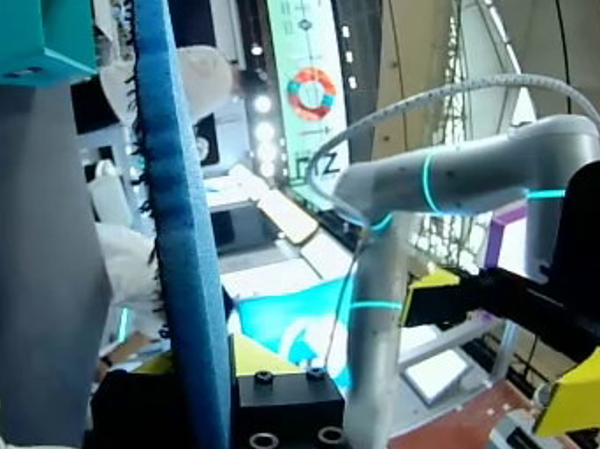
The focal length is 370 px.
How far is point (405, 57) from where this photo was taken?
5367mm

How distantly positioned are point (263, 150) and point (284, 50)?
76.92 inches

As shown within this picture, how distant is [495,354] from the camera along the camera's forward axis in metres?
3.216

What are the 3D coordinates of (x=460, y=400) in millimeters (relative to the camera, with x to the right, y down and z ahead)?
(1406, 1465, 2682)

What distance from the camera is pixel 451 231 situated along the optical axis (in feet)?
17.574

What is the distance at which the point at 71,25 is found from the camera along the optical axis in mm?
571

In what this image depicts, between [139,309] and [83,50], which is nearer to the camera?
[83,50]

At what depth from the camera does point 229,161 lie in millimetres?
6903

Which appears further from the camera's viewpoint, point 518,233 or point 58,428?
point 518,233

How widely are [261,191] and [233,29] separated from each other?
3132mm

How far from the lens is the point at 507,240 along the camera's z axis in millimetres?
2151

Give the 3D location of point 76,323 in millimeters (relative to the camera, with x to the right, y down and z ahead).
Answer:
(-458, 221, 664)

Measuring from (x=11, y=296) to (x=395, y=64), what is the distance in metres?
6.141

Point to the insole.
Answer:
(173, 203)

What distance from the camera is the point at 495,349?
3285 mm

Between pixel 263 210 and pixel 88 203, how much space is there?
221.88 inches

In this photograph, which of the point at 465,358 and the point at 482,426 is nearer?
the point at 482,426

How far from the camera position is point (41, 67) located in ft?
1.264
